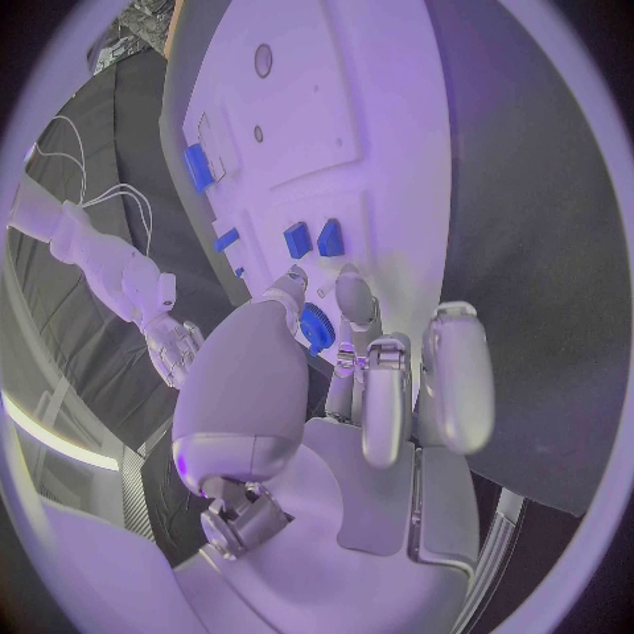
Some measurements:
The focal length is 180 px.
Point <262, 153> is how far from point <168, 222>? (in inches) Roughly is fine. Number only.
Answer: 41
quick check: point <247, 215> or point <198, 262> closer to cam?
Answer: point <247, 215>
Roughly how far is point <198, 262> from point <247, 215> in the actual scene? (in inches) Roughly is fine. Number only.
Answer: 40
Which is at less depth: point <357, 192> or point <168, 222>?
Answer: point <357, 192>
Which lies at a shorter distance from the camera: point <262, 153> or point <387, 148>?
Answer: point <387, 148>
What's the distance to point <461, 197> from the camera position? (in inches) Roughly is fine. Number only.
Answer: 3
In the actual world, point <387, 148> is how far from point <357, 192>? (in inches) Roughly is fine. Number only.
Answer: 1
